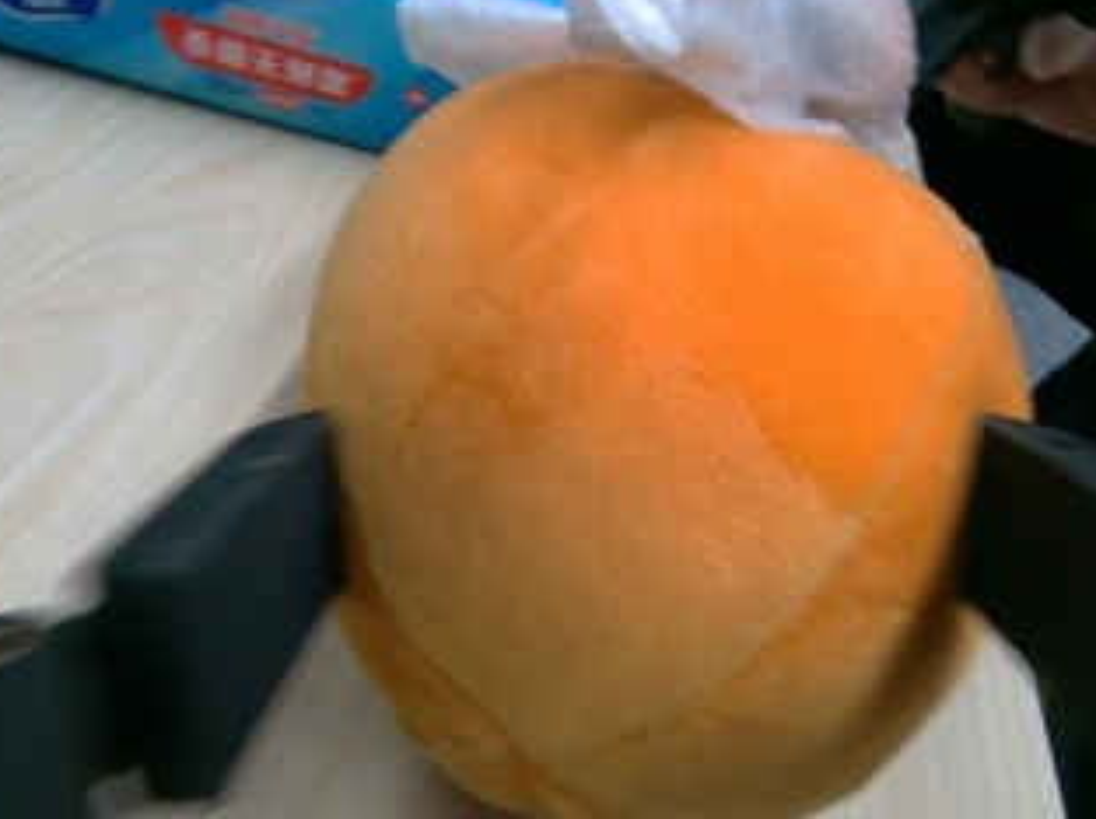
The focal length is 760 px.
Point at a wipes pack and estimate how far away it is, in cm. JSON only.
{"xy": [281, 50], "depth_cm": 22.3}
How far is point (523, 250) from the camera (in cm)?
8.8
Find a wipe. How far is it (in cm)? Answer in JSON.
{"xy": [793, 47], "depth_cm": 9.1}
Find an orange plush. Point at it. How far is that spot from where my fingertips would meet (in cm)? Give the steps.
Where the fingertips would meet: pixel (642, 449), depth ≈ 11.4 cm
Orange plush: pixel (663, 362), depth ≈ 8.5 cm
Forward = object depth − fingertip depth = 8.5 − 11.4 = -2.9 cm
Right of the fingertips ≈ 0.0 cm
Down from the fingertips ≈ -1.2 cm
Total distance = √(forward² + right² + down²) = √((-2.9)² + 0.0² + (-1.2)²) = 3.1 cm
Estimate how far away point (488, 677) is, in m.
0.080
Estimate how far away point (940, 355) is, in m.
0.083
